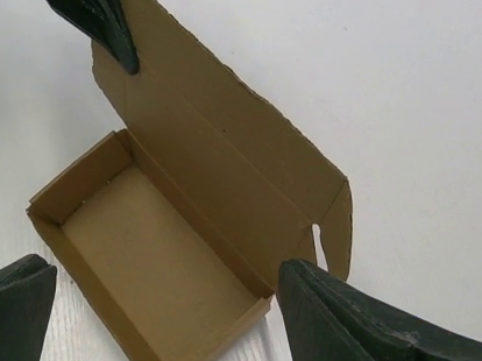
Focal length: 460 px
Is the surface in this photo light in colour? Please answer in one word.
Yes
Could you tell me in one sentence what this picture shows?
An open, empty brown cardboard box sits on a pale surface, with dark gripper-like parts reaching in from the edges of the view.
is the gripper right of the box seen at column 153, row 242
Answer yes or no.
Yes.
